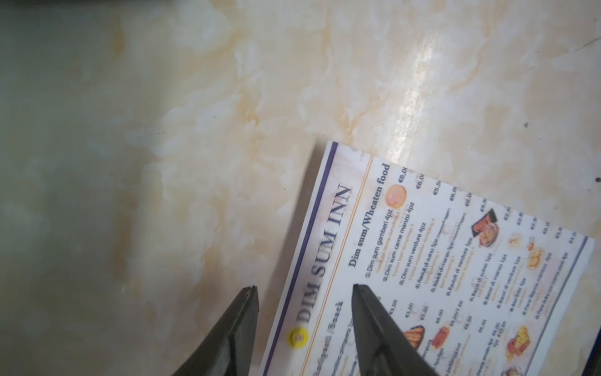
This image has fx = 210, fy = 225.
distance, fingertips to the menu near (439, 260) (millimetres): 96
